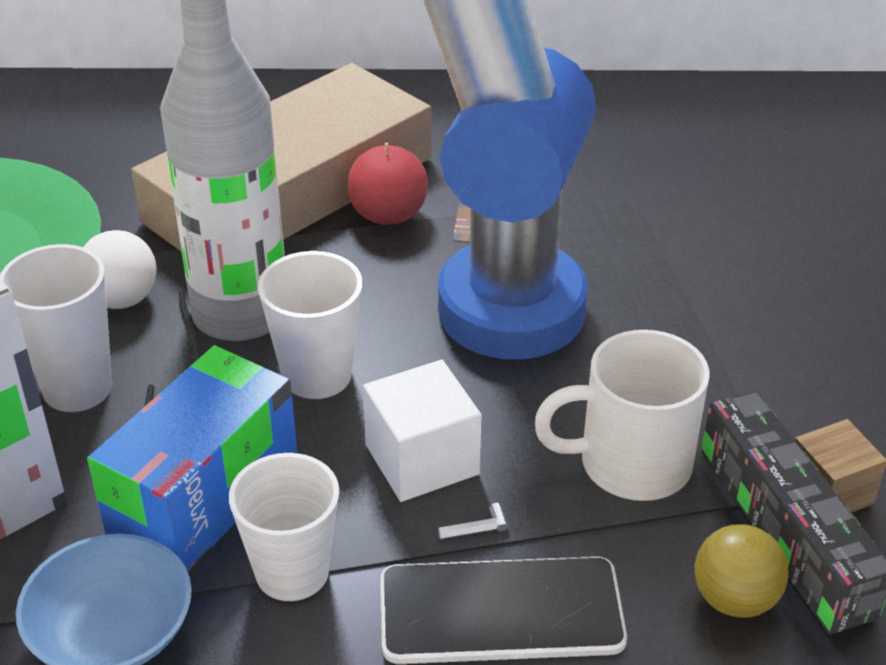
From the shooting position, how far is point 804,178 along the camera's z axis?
1.230m

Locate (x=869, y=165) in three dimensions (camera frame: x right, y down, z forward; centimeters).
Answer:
(38.3, -14.9, 124.6)

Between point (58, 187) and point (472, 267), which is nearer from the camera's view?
point (472, 267)

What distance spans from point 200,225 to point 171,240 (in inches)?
6.36

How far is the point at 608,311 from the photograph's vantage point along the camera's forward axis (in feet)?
3.574

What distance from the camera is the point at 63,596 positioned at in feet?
2.842

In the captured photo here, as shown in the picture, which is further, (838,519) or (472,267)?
(472,267)

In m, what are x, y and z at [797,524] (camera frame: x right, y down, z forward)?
(0.220, 0.119, 0.863)

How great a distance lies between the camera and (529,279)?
1023mm

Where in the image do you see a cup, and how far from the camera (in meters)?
[316, 337], 0.964 meters

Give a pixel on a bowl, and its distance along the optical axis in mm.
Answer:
[104, 602], 869 mm

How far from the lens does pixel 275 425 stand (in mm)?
923

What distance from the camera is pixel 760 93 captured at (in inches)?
52.68

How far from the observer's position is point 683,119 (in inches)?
51.25

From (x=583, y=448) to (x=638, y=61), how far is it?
55.0 cm

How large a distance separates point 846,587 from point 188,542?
1.330ft

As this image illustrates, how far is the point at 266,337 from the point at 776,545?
42.1 cm

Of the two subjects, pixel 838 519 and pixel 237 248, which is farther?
pixel 237 248

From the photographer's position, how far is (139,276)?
1058 mm
